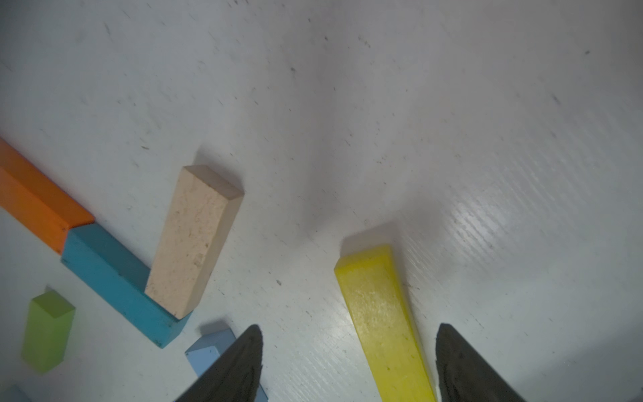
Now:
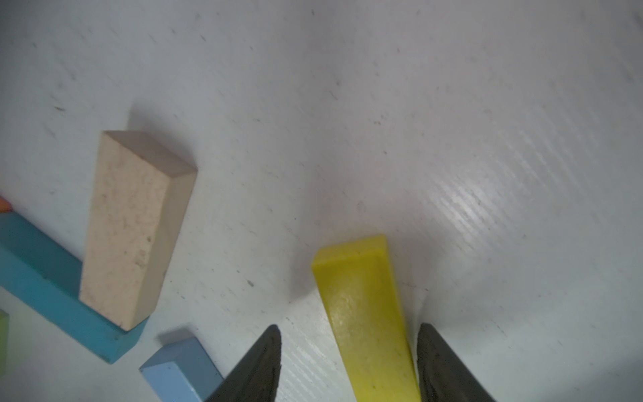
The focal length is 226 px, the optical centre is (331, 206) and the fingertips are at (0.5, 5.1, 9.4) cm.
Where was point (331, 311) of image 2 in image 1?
[351, 305]
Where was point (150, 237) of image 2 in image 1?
[207, 243]
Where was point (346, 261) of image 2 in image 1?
[360, 265]
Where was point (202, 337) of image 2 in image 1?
[235, 328]
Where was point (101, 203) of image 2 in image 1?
[174, 218]
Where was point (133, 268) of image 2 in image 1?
[191, 267]
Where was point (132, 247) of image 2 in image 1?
[193, 251]
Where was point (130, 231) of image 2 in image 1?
[193, 239]
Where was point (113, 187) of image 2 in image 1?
[185, 206]
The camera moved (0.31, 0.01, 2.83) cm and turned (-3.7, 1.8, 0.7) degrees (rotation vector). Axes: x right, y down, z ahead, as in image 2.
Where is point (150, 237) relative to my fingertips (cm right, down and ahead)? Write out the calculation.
Match in image 1: (207, 243)
Lens distortion: small
Corrected for the turn = (207, 243) rotated by (3.7, -1.8, -0.7) degrees = (199, 230)
Shift in x = 199 − 150 = 49 px
Pixels from centre = 199 − 331 = -132 px
Depth = (focal length × move right − pixels from centre × move ahead) / shift = (226 × 0.31 − (-132) × 2.83) / 49 = (70.06 − (-373.56)) / 49 = 443.62 / 49 = 9.1 cm
Right of the camera = (x − centre x) × depth / focal length = (150 − 331) × 9.1 / 226 = -7.3 cm
Down from the camera = (y − centre y) × depth / focal length = (237 − 206) × 9.1 / 226 = 1.2 cm
From the fingertips = (right, down, depth) − fingertips = (-7.3, 1.2, 9.1) − (0.5, 5.1, 9.4) = (-7.8, -3.9, -0.3) cm
Is that point where the fingertips would close? no
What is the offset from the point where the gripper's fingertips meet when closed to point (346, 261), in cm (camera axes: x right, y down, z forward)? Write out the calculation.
Match in image 1: (360, 265)
Lens distortion: small, but non-square pixels can throw off triangulation
Depth ≈ 7.9 cm
Right of the camera = (x − centre x) × depth / focal length = (346 − 331) × 7.9 / 226 = 0.5 cm
Down from the camera = (y − centre y) × depth / focal length = (261 − 206) × 7.9 / 226 = 1.9 cm
From the fingertips = (right, down, depth) − fingertips = (0.5, 1.9, 7.9) − (0.5, 5.1, 9.4) = (0.0, -3.2, -1.5) cm
Is that point where the fingertips would close? no
